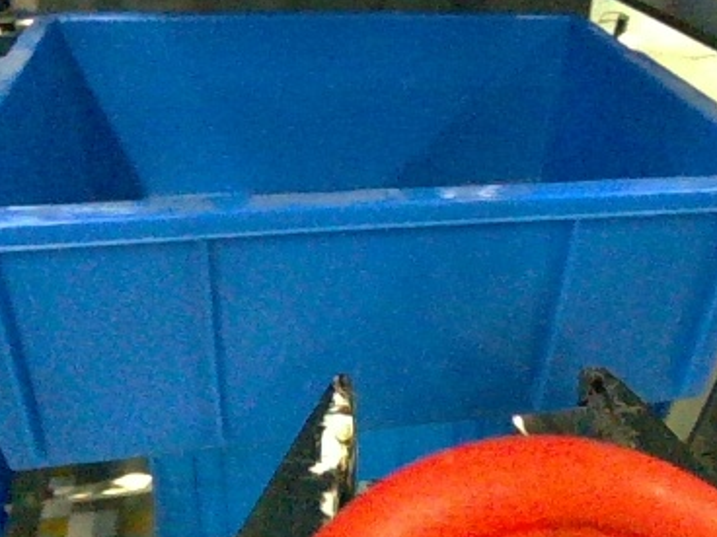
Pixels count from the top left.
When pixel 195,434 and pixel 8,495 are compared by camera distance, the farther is pixel 8,495.
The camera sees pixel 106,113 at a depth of 671 mm.
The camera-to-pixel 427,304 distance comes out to 417 mm.
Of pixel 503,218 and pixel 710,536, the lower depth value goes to pixel 710,536.
